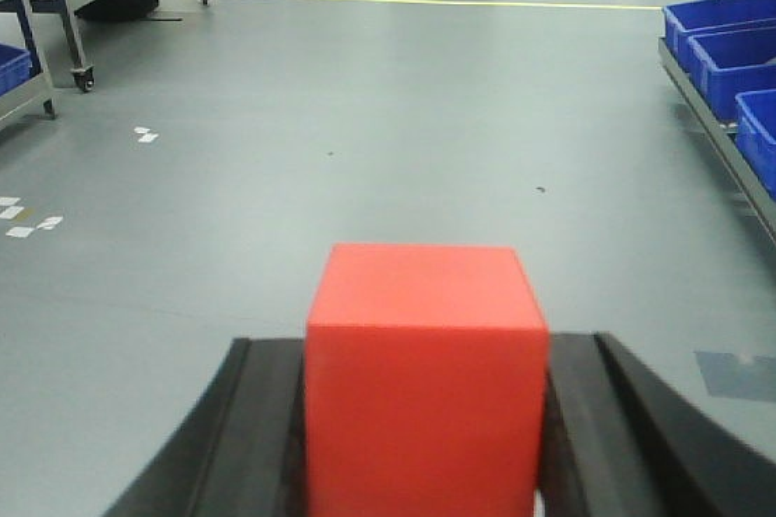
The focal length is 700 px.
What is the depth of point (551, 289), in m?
1.714
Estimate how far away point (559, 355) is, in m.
0.105
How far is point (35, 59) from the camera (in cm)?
251.0
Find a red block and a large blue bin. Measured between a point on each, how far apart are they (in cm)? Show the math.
Red block: pixel (427, 343), depth ≈ 9.4 cm
Large blue bin: pixel (761, 9), depth ≈ 249.8 cm
Difference in the image plane ≈ 139.3 cm
Depth difference = 249.8 - 9.4 = 240.4 cm
Total distance = sqrt(difference in the image plane^2 + depth difference^2) = sqrt(139.3^2 + 240.4^2) = 277.8 cm
